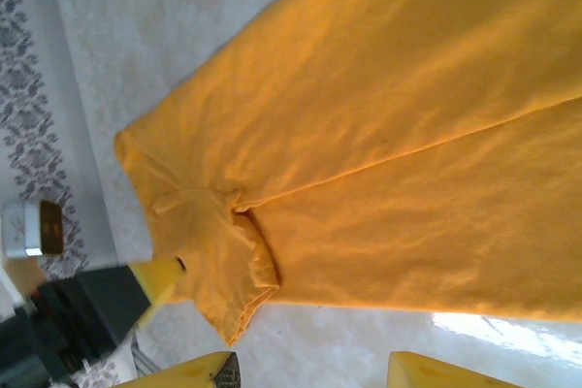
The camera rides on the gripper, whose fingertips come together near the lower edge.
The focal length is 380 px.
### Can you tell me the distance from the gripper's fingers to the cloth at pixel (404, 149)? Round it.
14 cm.

